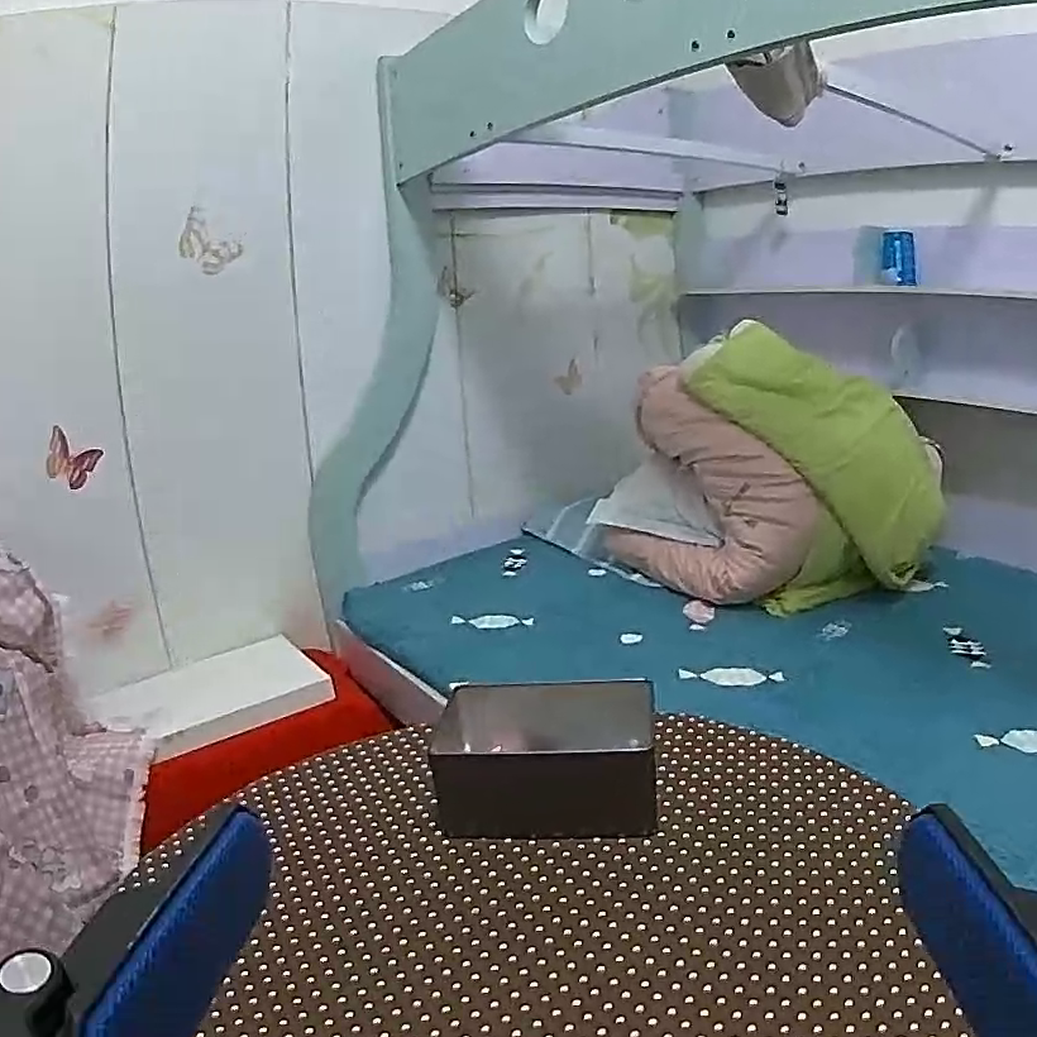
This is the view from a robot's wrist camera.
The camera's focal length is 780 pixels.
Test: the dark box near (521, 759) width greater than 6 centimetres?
Yes
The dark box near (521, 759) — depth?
About 47.1 centimetres from the camera.
